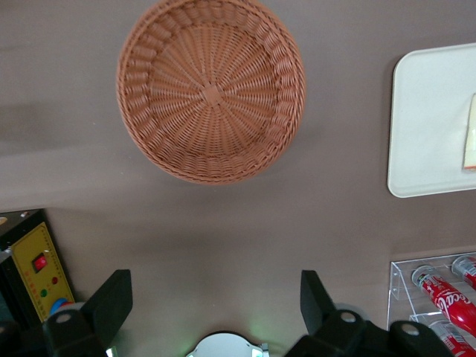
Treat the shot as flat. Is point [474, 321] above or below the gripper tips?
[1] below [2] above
[1]
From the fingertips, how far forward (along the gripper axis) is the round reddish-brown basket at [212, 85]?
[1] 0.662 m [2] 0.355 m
[2]
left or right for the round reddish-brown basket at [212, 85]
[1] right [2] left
[2]
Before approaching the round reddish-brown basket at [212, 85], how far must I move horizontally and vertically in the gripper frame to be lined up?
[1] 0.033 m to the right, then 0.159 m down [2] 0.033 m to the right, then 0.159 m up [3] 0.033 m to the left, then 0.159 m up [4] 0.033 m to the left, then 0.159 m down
[3]
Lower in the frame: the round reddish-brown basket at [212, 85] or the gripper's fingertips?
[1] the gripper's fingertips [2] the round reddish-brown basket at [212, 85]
[1]
